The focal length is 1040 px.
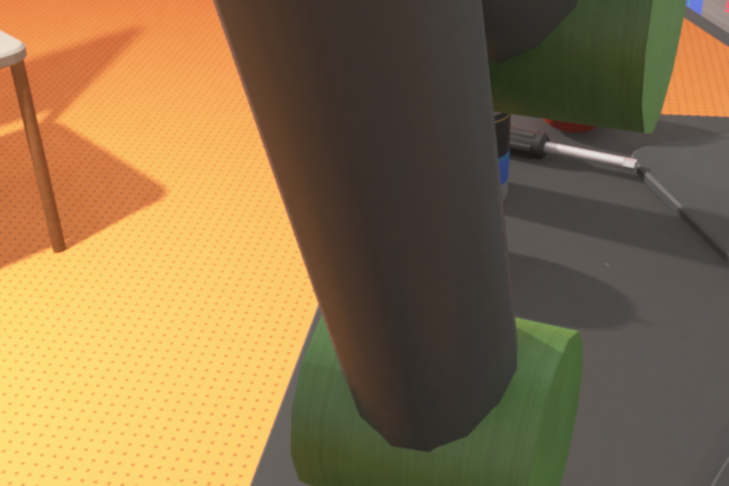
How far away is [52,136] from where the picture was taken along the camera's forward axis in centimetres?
272.0

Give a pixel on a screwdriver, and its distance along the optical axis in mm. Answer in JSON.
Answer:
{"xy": [542, 146], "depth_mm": 877}

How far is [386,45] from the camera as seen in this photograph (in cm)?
26.0

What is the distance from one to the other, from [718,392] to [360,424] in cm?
29.7

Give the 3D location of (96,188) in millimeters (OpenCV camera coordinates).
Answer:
(-634, -128, 2468)

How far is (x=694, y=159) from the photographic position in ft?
2.822

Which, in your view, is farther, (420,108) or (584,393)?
(584,393)

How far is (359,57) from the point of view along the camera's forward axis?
26.1 cm

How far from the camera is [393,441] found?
0.418 m

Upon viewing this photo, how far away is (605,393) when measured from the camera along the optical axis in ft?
2.076

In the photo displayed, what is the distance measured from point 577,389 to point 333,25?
274mm

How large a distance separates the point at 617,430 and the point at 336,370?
0.241 m

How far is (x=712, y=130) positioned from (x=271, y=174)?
165.9 centimetres

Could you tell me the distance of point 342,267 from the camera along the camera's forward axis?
0.332 meters

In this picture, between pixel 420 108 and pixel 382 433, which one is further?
pixel 382 433

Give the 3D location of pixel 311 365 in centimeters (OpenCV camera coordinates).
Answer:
(-2.2, 5.1, 43.6)

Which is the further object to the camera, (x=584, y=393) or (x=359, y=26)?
(x=584, y=393)

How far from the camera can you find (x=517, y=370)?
1.360 feet
